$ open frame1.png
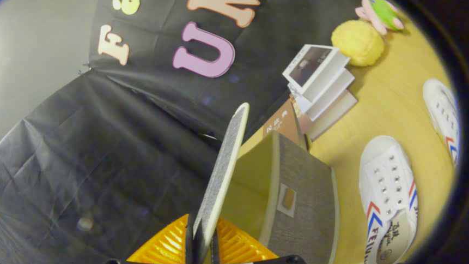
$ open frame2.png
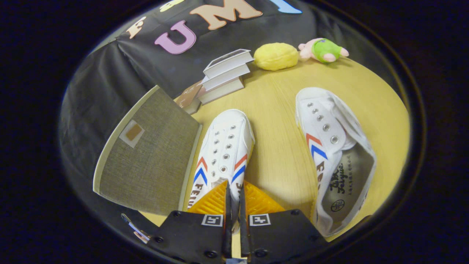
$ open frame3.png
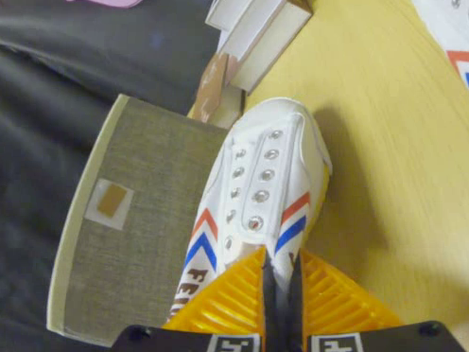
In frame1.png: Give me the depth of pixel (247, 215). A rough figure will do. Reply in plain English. Looks like 37 cm.
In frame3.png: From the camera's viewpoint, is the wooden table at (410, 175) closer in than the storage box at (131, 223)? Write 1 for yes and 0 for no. 1
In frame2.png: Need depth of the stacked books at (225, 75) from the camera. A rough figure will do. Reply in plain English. 34 cm.
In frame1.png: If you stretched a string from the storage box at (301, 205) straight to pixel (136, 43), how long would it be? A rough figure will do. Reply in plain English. Around 121 cm.
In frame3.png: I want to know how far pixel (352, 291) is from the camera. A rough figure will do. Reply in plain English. 10 cm.
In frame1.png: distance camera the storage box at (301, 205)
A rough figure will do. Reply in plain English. The camera is 20 cm from the storage box at (301, 205).
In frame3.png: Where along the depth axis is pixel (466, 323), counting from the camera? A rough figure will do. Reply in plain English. Roughly 10 cm.
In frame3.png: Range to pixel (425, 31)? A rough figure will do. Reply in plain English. I'd say 17 cm.
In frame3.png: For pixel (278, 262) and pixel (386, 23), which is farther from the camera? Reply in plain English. pixel (386, 23)
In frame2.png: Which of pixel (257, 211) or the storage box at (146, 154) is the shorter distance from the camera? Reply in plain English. That would be pixel (257, 211).
